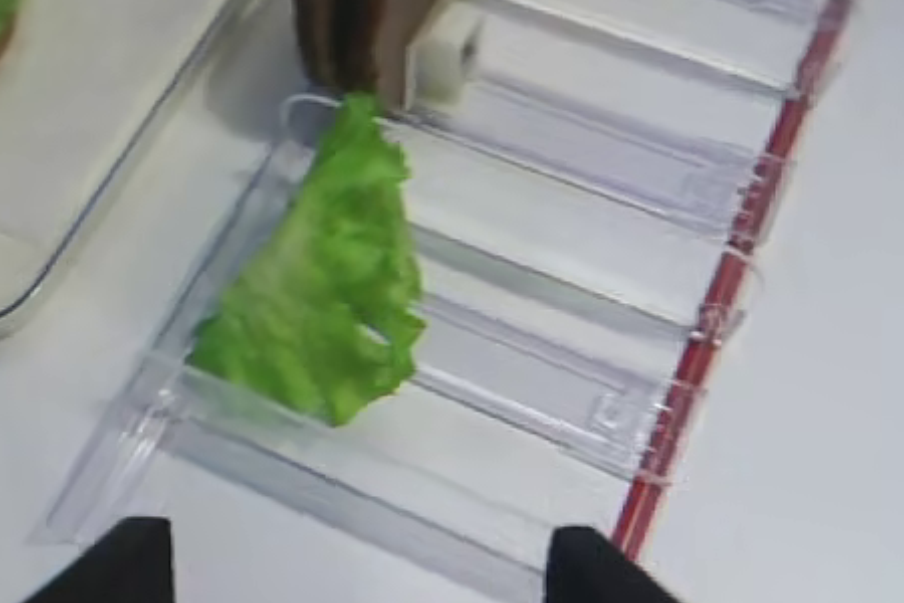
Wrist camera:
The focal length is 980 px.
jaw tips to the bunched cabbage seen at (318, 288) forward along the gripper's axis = 18.3 cm
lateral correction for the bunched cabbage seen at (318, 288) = Left
